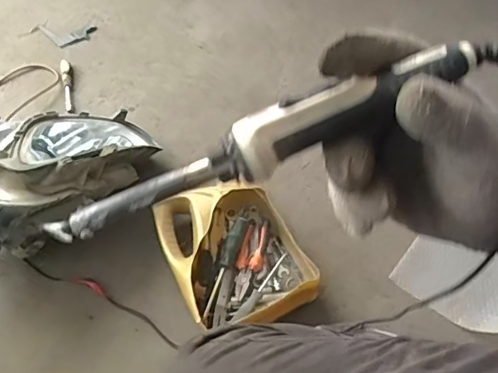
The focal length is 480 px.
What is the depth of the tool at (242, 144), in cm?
23.4
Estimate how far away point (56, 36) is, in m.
1.232
